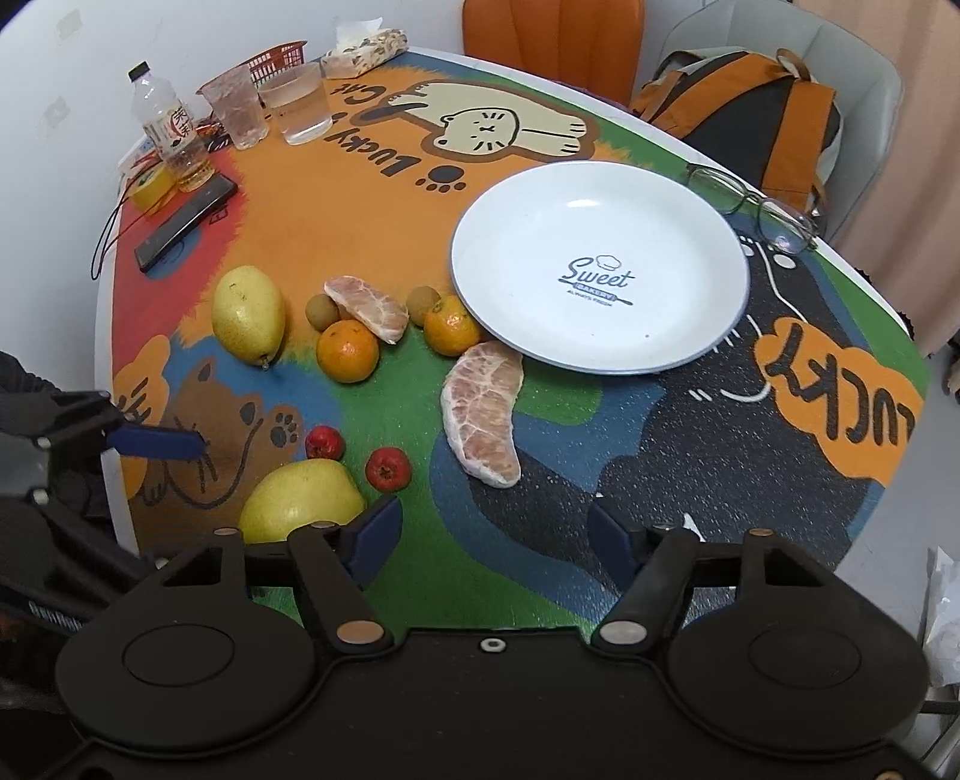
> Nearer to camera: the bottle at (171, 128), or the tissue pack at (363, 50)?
bottle
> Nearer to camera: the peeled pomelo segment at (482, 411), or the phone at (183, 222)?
peeled pomelo segment
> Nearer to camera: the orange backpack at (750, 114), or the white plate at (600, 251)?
white plate
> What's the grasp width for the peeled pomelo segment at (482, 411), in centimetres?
4.2
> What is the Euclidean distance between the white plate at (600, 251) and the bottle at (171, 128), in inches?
22.9
